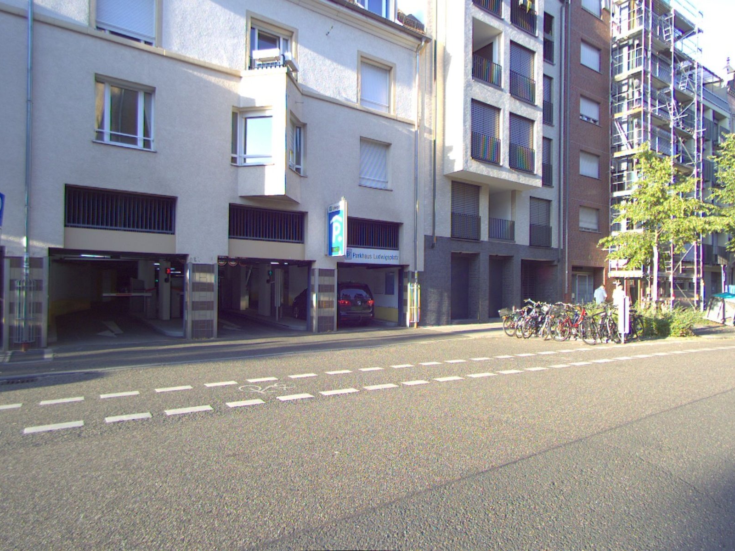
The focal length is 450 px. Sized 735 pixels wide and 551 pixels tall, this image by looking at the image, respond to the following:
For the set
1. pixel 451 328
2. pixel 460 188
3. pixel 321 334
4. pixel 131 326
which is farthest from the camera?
pixel 460 188

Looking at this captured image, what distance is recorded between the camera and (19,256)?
32.9ft

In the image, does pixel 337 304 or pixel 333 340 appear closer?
pixel 333 340

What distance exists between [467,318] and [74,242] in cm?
1416

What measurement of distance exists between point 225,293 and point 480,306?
39.3 ft

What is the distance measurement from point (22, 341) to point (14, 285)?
1.23 metres

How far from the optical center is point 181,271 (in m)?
12.4

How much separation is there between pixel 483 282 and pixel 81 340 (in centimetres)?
1479

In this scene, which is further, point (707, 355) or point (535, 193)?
point (535, 193)

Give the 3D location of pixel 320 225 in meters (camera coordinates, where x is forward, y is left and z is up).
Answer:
(14.78, 1.53, 1.57)

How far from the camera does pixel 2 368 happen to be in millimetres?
7912

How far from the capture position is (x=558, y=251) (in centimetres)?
2280

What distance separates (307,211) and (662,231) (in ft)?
43.0

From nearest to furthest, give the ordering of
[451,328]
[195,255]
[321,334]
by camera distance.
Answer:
[195,255] < [321,334] < [451,328]

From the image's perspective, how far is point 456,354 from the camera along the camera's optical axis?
10.1 m

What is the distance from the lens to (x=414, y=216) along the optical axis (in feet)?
56.3

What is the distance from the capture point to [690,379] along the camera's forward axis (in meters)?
7.30

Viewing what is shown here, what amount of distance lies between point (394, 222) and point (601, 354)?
8644mm

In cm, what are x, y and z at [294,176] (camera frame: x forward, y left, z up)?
(1413, 230, 299)

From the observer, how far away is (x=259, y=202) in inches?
533

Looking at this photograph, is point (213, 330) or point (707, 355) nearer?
point (707, 355)

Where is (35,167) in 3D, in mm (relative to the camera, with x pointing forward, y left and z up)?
(10290, 7708, 2400)

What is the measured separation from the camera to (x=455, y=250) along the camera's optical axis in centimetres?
1928
